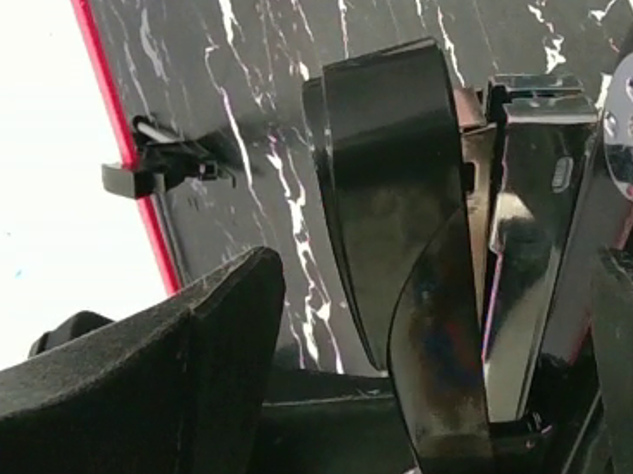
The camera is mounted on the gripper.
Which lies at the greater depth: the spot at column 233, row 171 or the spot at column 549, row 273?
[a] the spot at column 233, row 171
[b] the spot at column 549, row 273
a
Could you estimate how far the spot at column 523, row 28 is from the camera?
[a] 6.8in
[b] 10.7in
a
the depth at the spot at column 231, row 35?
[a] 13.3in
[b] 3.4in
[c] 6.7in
a
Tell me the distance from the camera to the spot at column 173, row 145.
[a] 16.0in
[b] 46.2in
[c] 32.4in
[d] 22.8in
a
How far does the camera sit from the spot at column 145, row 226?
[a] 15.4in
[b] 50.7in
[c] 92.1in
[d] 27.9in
a
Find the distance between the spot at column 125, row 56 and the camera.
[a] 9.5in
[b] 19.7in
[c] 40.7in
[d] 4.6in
b
